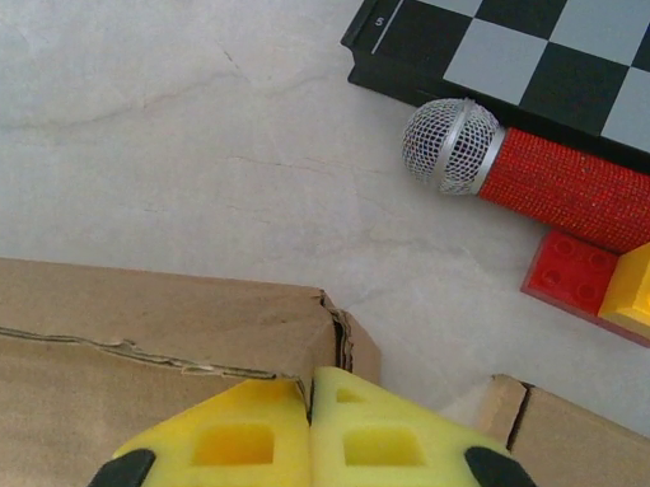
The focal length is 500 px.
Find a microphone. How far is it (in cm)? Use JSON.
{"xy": [457, 149], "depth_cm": 23.8}
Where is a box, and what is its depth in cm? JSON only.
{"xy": [588, 463], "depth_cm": 18.9}
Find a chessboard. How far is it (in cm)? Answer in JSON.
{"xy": [562, 14], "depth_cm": 25.6}
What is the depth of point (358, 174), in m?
0.295
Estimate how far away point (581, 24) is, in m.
0.253
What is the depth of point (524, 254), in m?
0.265
